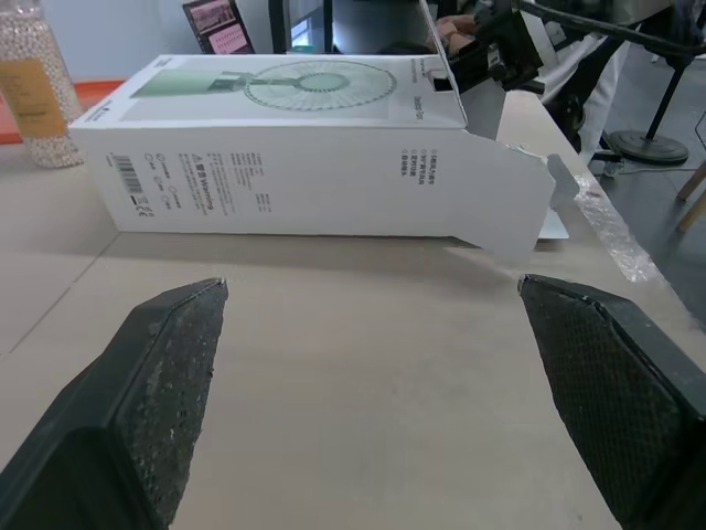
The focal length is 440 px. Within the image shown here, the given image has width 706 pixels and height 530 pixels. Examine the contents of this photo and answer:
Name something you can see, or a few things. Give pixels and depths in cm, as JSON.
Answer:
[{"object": "box", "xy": [299, 145], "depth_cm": 26.2}]

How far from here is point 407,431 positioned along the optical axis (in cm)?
19.1

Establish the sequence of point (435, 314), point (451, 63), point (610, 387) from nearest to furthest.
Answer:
point (610, 387)
point (435, 314)
point (451, 63)

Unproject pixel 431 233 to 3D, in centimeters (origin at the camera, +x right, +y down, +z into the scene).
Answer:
(5.3, -2.0, 30.1)

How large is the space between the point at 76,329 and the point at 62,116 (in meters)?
0.227

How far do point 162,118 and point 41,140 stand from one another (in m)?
0.172

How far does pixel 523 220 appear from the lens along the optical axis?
0.270 metres

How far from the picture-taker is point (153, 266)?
280 millimetres

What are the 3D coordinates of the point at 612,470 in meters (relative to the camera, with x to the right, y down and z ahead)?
(0.042, 0.034, 0.069)

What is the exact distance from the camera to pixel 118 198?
0.952ft

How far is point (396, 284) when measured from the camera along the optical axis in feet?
0.886

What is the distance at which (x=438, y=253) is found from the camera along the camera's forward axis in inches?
11.71

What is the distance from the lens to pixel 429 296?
0.862 feet

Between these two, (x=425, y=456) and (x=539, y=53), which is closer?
(x=425, y=456)

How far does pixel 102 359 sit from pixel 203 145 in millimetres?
224

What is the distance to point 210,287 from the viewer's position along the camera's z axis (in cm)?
8.7

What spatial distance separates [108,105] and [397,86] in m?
0.197

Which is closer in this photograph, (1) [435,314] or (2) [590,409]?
(2) [590,409]
